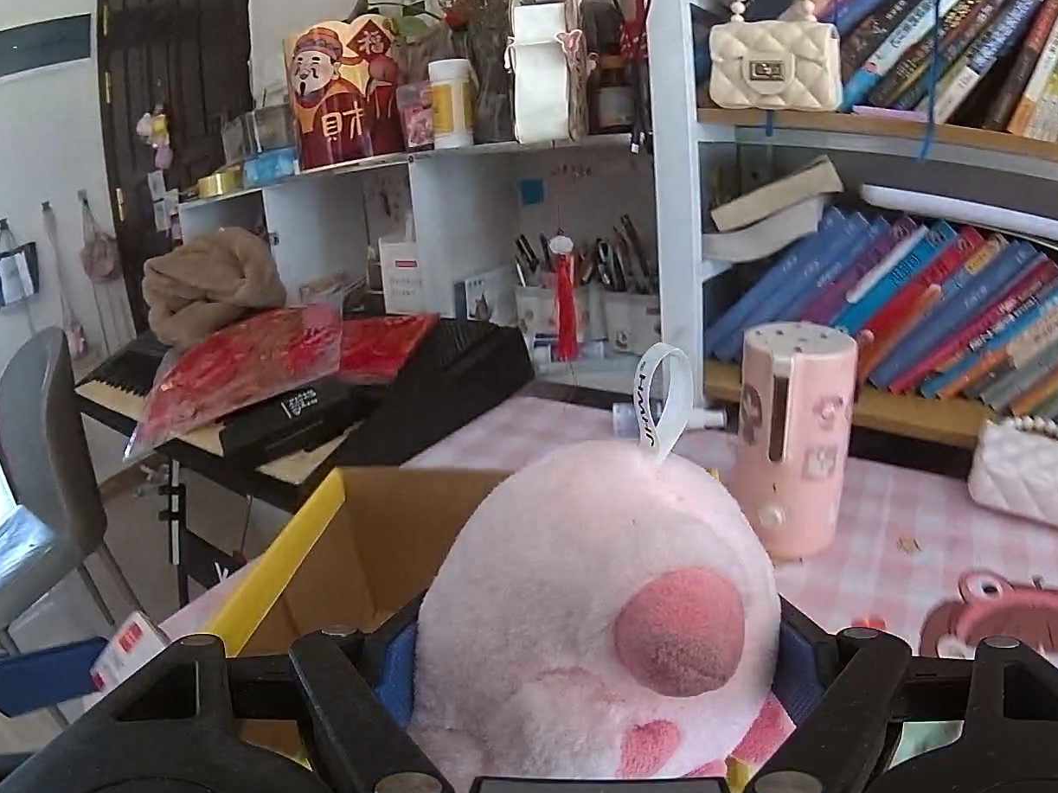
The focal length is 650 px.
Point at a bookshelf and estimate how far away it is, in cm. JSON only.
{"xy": [1010, 323], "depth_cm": 54.6}
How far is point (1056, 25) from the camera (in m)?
0.392
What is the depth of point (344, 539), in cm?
39.0
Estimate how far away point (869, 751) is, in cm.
6.2
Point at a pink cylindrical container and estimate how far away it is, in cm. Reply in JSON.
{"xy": [794, 444], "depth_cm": 42.4}
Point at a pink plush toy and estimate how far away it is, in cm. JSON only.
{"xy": [595, 609], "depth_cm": 9.1}
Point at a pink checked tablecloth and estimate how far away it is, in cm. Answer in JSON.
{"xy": [924, 531], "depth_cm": 48.4}
